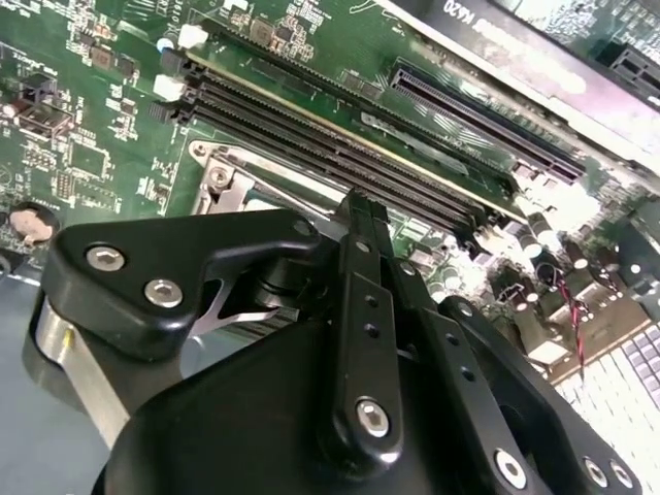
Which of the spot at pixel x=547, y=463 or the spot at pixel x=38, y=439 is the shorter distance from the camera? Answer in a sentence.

Of the spot at pixel x=547, y=463 and the spot at pixel x=38, y=439, the one in front from the camera's view is the spot at pixel x=547, y=463.

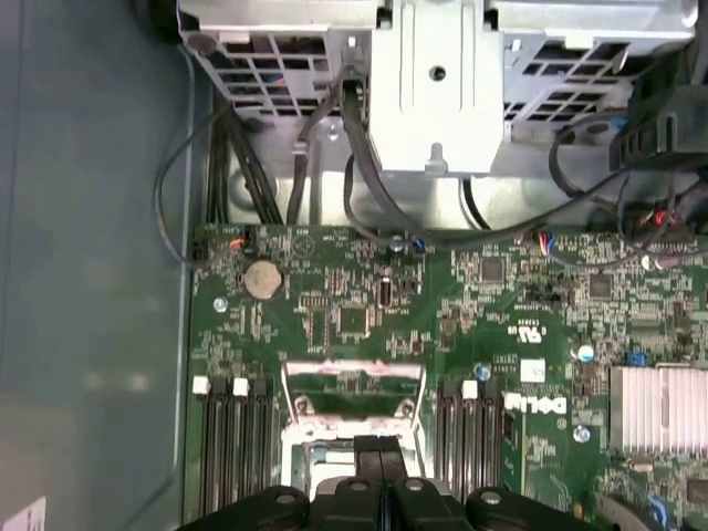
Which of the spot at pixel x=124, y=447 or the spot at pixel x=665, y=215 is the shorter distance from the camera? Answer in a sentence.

Of the spot at pixel x=124, y=447 and the spot at pixel x=665, y=215, the one in front from the camera's view is the spot at pixel x=124, y=447.

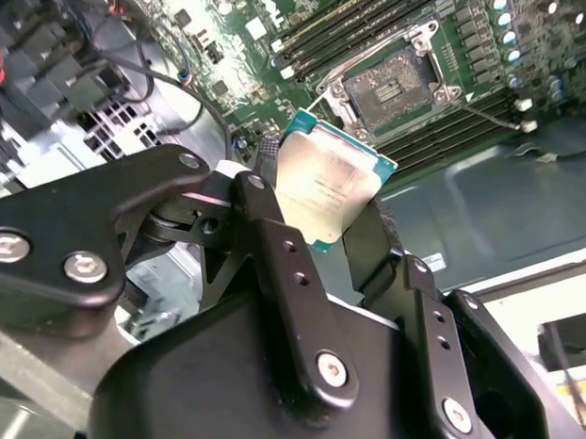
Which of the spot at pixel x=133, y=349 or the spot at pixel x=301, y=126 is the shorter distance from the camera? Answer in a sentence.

Of the spot at pixel x=133, y=349 and the spot at pixel x=301, y=126, the one in front from the camera's view is the spot at pixel x=133, y=349.

